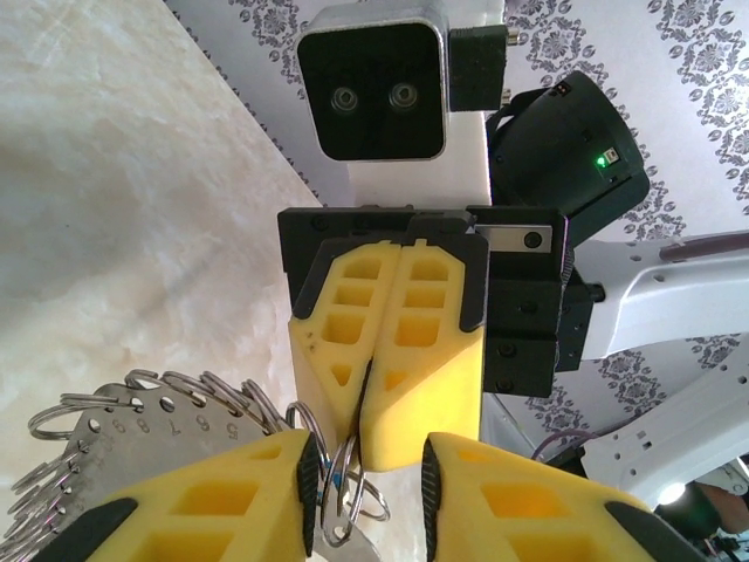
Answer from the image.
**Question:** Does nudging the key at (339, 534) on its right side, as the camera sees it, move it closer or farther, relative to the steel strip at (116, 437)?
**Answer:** Closer

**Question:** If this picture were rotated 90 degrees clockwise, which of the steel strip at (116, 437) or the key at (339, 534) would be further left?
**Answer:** The key

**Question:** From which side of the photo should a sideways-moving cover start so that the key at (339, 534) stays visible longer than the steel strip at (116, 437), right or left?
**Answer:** Left

